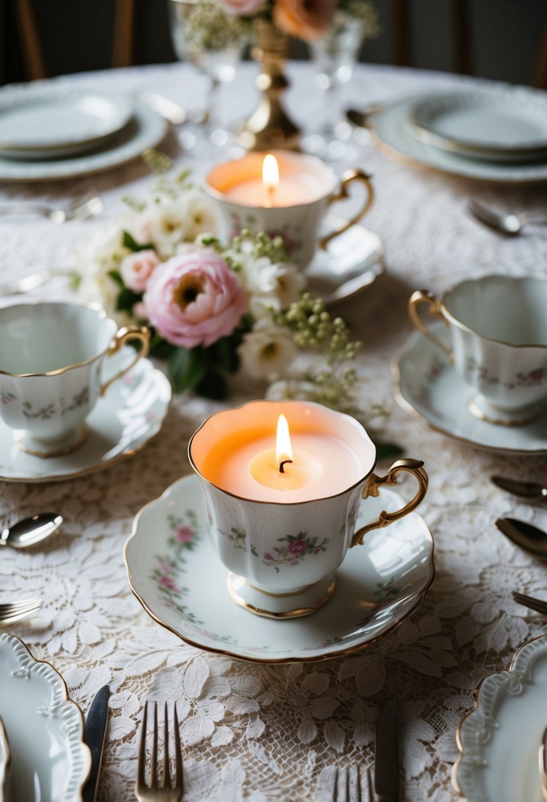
1. I'd like the distance from the camera to the wine glass at pixel x=332, y=82. [mm] Return JSON.
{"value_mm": 1059}
2. Which lies at the greater depth: the teacup candle at pixel x=288, y=498 or the floral centerpiece at pixel x=216, y=300? Return JSON.
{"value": "floral centerpiece"}
3. What is the Euclidean distance between the wine glass at pixel x=332, y=82 and the white saucer at pixel x=261, y=639 in mm? Return JSON.
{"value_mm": 645}
4. Give the 3D distance separating the point at x=339, y=591 and the floral centerpiece at pixel x=216, y=300. [mm] Return JSON.
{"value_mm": 192}
5. Let me know the depth of the point at x=480, y=511. [mm] Return JSON.
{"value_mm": 640}
6. How far does the white saucer at pixel x=261, y=639 lie from the point of view of this shot in mm? Return JSON.
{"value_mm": 554}
7. What's the distance to the point at x=288, y=623 from the camera position in mm? Return JSON.
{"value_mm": 563}
8. If you measured straight from the teacup candle at pixel x=288, y=498 to the point at x=288, y=623 with a ruler, what would you get in mm? Return JSON.
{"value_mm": 61}
